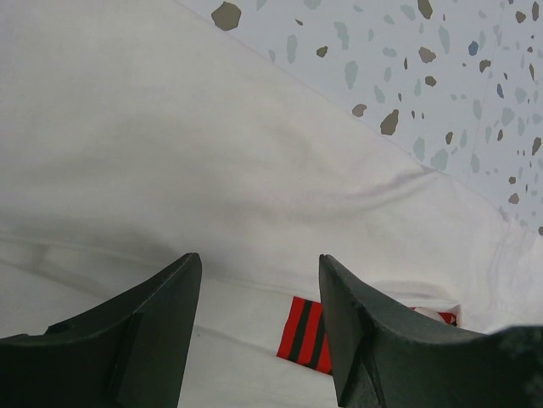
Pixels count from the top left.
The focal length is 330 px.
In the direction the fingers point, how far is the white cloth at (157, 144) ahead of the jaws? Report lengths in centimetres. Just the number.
5.9

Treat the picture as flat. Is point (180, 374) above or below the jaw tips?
below

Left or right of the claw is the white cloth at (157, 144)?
left

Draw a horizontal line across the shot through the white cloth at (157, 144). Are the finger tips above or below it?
below

